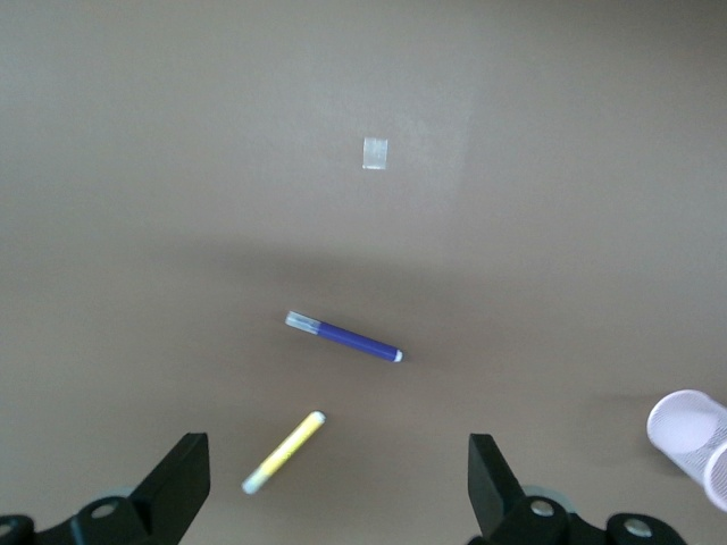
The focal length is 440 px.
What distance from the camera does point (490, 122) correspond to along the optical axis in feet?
1.48

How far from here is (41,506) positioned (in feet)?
1.77

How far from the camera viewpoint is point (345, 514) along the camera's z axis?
1.782 feet

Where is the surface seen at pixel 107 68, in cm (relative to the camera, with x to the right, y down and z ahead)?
(-26.2, -21.1, 43.9)

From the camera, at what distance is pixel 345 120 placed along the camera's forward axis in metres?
0.45

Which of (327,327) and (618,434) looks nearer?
(327,327)

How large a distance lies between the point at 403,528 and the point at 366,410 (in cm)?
16.9

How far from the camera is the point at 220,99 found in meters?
0.45

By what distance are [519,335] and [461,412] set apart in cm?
11.3

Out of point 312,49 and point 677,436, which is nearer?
point 312,49

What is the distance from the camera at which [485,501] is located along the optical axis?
127 millimetres

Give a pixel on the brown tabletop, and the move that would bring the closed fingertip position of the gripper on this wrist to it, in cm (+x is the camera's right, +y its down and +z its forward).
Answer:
(170, 169), offset (-19.5, -17.5, 29.5)

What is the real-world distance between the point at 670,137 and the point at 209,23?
1.587 feet

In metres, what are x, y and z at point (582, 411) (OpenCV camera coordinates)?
(0.254, 0.158, 0.516)

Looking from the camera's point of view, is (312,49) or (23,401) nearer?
(312,49)

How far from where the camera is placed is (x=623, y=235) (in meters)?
0.47

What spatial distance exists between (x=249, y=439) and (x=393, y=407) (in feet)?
0.58

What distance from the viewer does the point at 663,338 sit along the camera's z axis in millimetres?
498
